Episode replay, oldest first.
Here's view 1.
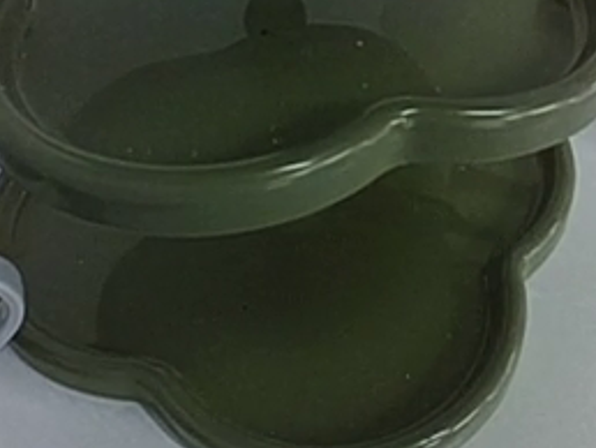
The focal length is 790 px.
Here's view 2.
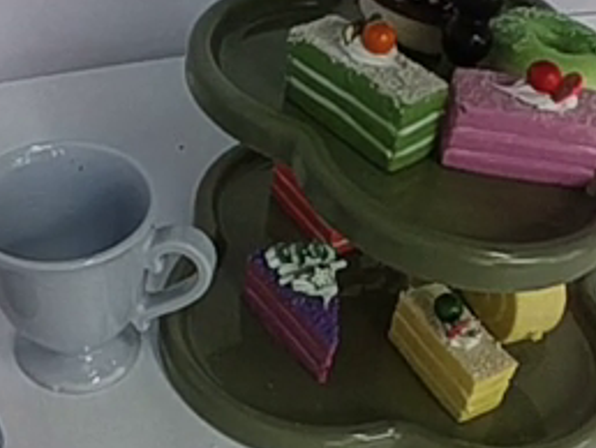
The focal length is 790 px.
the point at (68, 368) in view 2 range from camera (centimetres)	36.0
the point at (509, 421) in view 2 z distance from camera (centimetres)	37.0
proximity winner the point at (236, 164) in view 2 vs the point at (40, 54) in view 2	point at (236, 164) in view 2
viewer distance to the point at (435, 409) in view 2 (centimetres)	37.4
